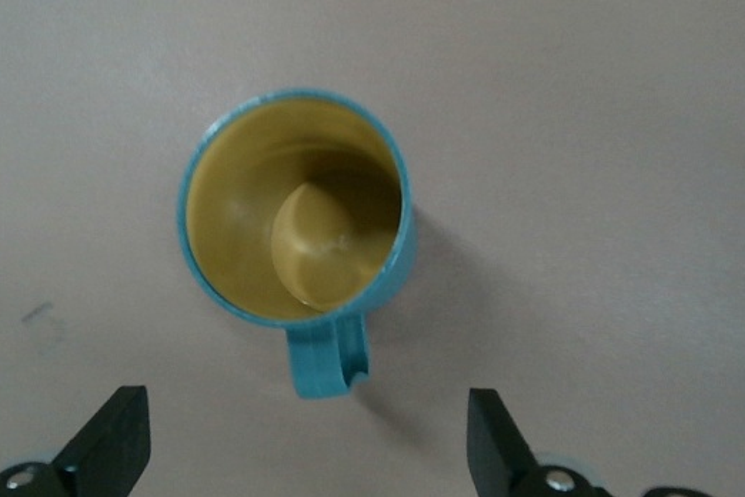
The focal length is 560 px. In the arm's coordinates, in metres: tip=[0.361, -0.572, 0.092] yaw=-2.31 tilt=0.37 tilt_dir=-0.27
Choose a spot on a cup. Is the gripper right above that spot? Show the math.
Cup: pixel (296, 212)
Where the gripper would land: (360, 391)
Error right in the image ≈ -0.031 m
Error up in the image ≈ 0.089 m
Image right, in the arm's axes = (cos(yaw), sin(yaw)) = (cos(-2.31), sin(-2.31)) = (-0.674, -0.739)
Image up, in the arm's axes = (-sin(yaw), cos(yaw)) = (0.739, -0.674)
Move = error right * image right + error up * image up = -0.031 * (-0.674, -0.739) + 0.089 * (0.739, -0.674) = (0.087, -0.037) m
New position = tip + move = (0.361, -0.572) + (0.087, -0.037) = (0.448, -0.609) m
Distance to move = sqrt(0.087^2 + (-0.037)^2) = 0.095 m
Lined up (within 0.02 m)? 0.095 >= 0.02, so no
